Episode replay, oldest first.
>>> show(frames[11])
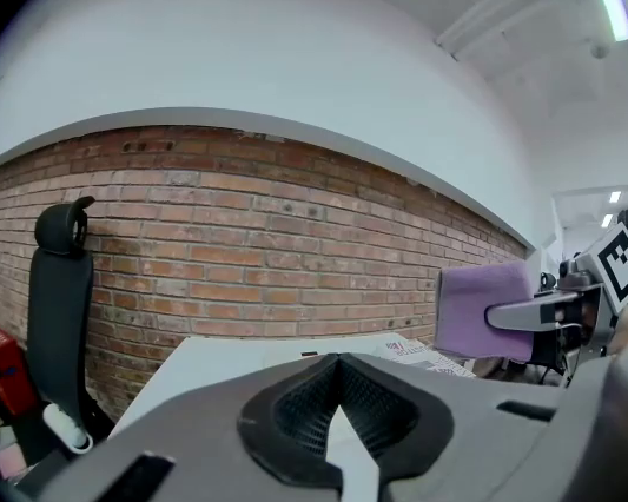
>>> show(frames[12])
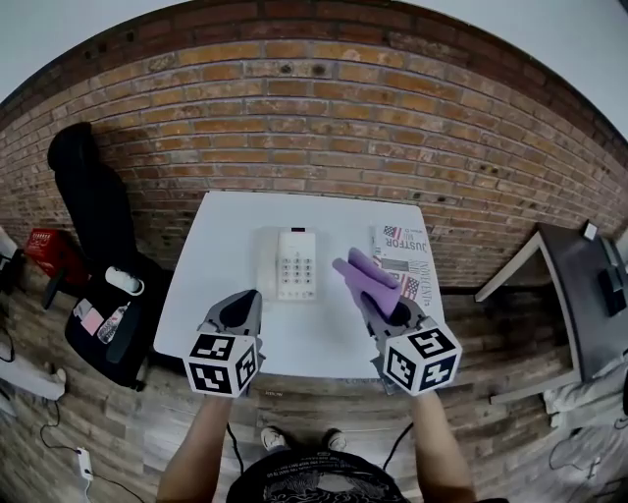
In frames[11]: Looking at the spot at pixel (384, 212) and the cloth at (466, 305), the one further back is the spot at pixel (384, 212).
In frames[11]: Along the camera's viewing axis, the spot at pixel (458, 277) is 6.2 inches out.
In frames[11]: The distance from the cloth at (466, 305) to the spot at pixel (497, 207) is 46.4 inches.
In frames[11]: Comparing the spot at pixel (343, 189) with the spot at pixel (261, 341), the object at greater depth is the spot at pixel (343, 189).
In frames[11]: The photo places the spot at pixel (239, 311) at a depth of 21.6 inches.
